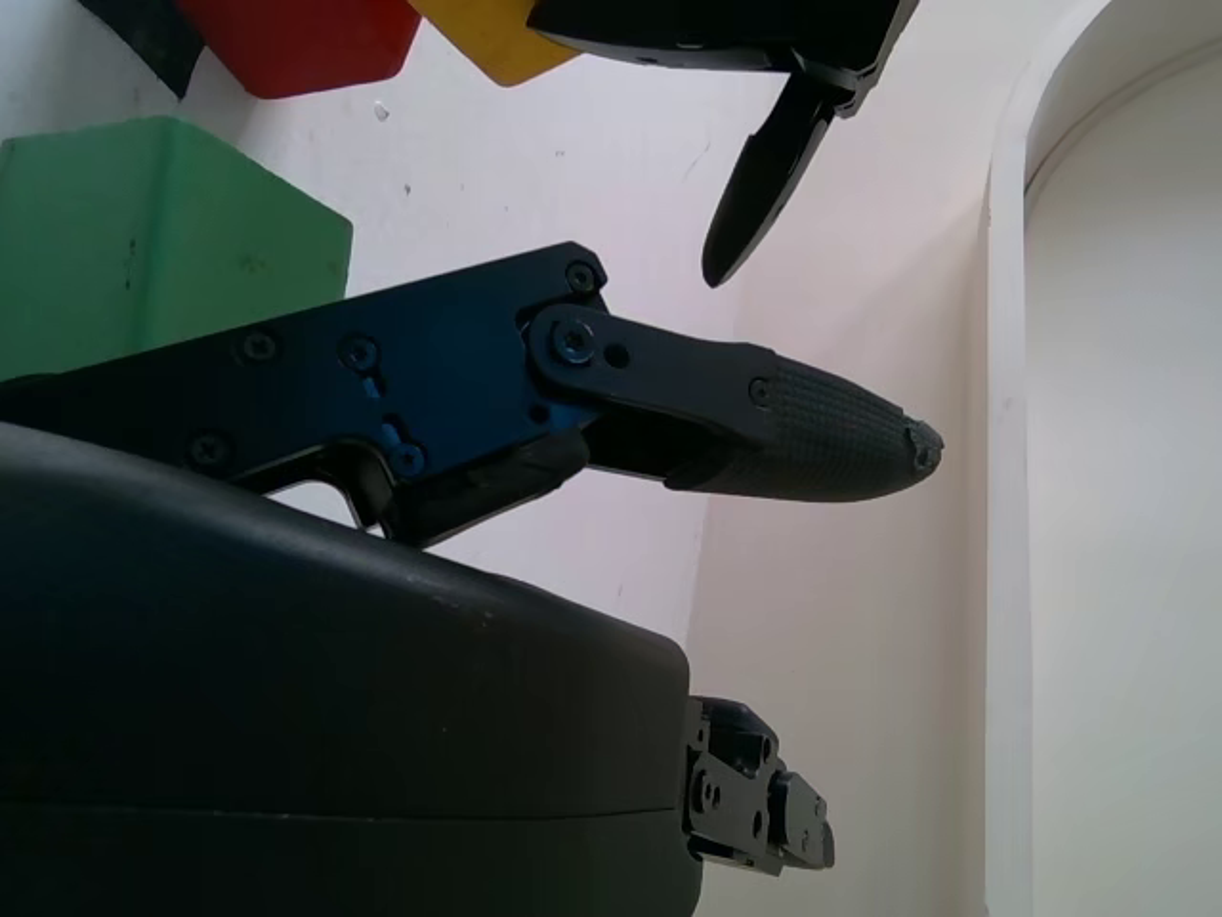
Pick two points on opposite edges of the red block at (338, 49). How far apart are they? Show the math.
Actual size: about 4.9 cm
Opposite edges: (214, 49), (407, 49)
Size in the image = 407 - 214 = 193 px
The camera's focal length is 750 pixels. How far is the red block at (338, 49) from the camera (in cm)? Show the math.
Depth = focal length * actual size / size in the image = 750 * 4.9 / 193 = 19.0 cm
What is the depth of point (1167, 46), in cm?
90.6
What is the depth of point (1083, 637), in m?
0.752
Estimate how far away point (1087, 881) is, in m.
0.682
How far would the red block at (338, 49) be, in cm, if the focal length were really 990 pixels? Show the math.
Depth = focal length * actual size / size in the image = 990 * 4.9 / 193 = 25.1 cm
